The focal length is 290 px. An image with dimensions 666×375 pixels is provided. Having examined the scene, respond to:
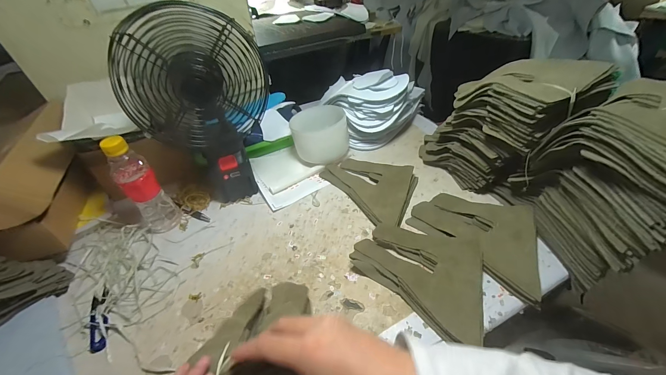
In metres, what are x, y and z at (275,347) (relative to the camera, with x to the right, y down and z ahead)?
(-0.043, 0.118, 0.211)

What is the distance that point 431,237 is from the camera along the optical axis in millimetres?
460

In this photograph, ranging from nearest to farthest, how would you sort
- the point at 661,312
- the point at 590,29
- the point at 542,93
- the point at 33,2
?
the point at 542,93 → the point at 33,2 → the point at 661,312 → the point at 590,29

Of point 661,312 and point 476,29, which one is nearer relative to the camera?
point 661,312

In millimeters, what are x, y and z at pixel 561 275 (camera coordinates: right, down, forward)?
(333, 129, 416)

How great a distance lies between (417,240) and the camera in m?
0.460

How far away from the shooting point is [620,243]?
1.098 ft

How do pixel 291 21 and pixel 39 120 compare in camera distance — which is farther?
pixel 291 21

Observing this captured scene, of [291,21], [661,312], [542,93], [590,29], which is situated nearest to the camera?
[542,93]

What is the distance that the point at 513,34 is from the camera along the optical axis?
4.964 ft

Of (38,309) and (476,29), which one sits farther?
(476,29)

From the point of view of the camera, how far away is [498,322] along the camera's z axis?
1.234ft

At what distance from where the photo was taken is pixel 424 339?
370 millimetres

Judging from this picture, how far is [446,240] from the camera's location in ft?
1.479

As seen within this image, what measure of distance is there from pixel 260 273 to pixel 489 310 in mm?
338

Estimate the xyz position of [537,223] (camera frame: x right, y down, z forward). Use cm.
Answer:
(32.9, 5.9, 46.2)

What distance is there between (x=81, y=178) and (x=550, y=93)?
0.796 metres

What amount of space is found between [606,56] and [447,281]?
6.522 ft

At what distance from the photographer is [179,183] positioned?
62.7 centimetres

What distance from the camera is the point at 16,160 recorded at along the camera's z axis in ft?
1.438

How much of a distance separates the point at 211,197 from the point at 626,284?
5.563 feet

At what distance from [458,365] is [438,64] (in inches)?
76.90

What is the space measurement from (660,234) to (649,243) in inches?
0.56
